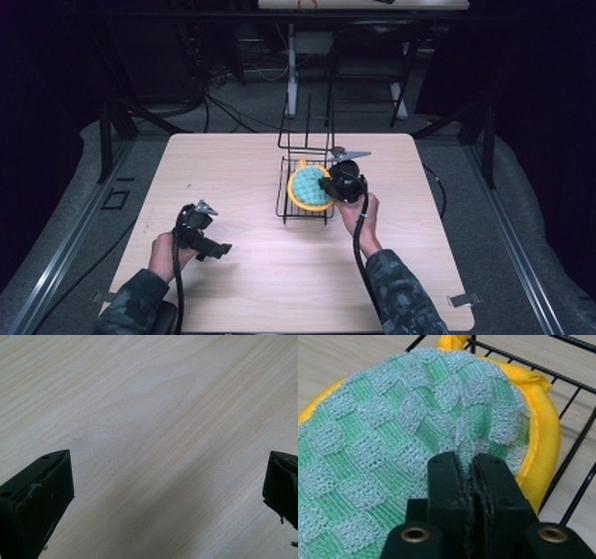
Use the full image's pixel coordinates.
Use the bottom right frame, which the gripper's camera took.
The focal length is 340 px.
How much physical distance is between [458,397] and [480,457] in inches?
1.19

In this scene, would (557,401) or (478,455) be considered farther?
(557,401)

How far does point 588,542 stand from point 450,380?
145mm

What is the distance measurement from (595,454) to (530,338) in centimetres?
12.9

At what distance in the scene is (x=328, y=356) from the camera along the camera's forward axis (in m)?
0.321

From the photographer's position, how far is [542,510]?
0.226 m

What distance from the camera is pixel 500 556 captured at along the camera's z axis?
7.6cm

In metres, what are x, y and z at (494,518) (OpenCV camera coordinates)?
(0.010, 0.016, 0.075)

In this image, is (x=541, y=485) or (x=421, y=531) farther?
(x=541, y=485)

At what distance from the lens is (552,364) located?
0.300 metres

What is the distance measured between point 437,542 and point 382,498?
0.143 ft

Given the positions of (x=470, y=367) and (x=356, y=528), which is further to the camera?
(x=470, y=367)

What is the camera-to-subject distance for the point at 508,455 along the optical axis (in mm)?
132

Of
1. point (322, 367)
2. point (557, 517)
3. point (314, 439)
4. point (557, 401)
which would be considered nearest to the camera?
point (314, 439)

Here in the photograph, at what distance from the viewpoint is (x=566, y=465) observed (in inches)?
9.51

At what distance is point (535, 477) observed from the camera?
0.435ft

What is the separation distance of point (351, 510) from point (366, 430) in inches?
1.18

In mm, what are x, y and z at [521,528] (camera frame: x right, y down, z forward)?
(16, 18, 76)

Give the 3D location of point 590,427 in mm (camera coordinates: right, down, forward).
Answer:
(106, -14, 257)

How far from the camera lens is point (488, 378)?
0.130m

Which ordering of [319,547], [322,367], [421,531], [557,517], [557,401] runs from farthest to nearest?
[322,367] > [557,401] > [557,517] > [319,547] > [421,531]

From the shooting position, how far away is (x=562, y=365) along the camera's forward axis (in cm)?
29.9

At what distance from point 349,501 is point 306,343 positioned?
0.900 ft
